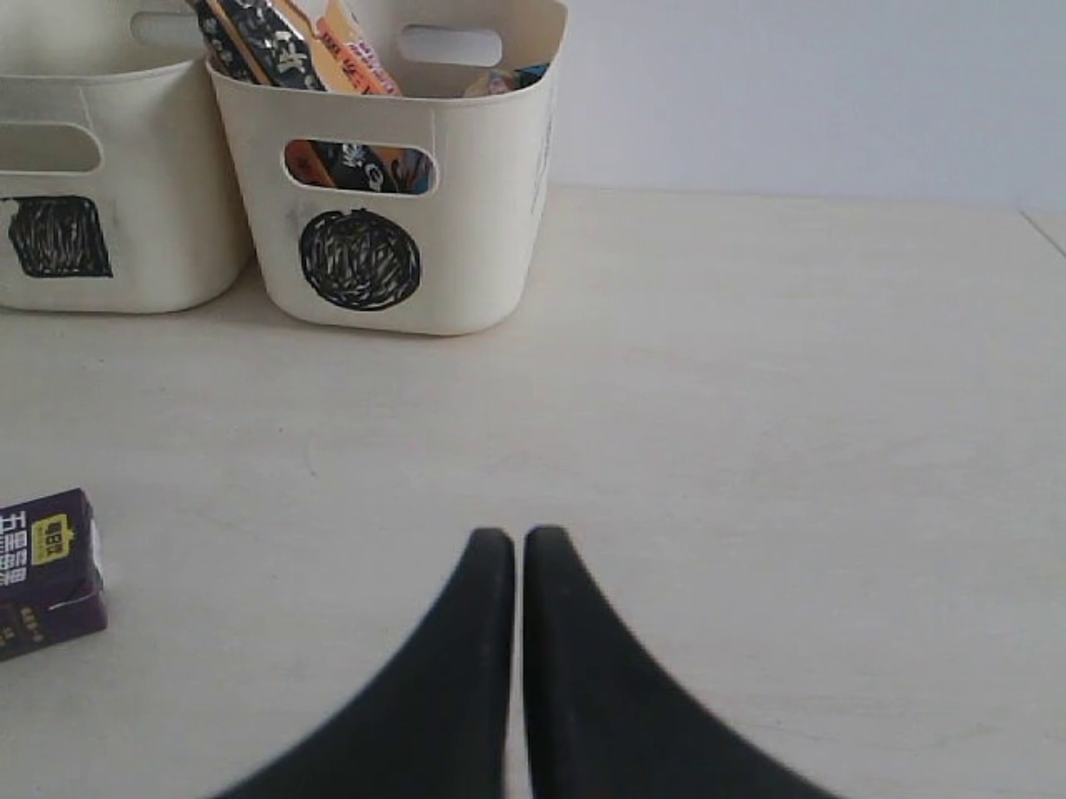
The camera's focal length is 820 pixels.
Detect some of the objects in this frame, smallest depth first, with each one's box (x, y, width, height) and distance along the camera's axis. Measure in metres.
- dark purple box: [0, 489, 107, 172]; 0.298 m
- white plastic bin: [0, 0, 252, 313]; 0.438 m
- white plastic bin: [212, 0, 354, 335]; 0.446 m
- snack bar wrapper: [187, 0, 243, 193]; 0.469 m

